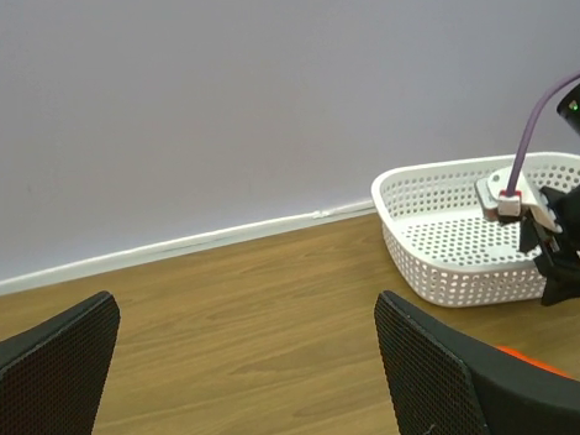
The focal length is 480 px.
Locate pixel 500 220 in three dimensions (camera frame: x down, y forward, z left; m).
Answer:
(0.003, 0.476, -0.203)

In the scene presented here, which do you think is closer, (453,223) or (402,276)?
(402,276)

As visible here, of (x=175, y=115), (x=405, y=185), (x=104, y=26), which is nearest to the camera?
(x=104, y=26)

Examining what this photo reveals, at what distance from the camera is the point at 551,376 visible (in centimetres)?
8.4

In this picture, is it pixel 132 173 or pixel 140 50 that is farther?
pixel 132 173

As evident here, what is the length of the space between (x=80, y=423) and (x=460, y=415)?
89 mm

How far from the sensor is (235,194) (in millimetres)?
737

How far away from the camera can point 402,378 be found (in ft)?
0.403

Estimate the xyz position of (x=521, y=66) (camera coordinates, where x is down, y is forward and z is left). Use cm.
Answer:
(-23.8, 79.1, -36.5)

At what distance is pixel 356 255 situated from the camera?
0.700 metres

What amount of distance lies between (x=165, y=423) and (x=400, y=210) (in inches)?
17.94

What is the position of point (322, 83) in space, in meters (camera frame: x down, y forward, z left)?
(-0.187, 0.692, -0.045)

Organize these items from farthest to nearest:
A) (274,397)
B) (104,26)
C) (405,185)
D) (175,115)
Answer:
(405,185), (175,115), (104,26), (274,397)

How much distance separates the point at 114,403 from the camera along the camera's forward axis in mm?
497

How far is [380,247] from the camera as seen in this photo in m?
0.713

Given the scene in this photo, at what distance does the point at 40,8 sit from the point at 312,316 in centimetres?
47.5

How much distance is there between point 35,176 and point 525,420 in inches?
26.45

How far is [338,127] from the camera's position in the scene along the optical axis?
73.9cm

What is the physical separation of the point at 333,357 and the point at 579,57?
0.654 meters

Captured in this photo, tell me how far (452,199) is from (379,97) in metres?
0.194

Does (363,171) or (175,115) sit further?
(363,171)

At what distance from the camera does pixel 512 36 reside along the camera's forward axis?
2.487ft

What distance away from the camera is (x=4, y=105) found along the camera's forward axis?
566 millimetres
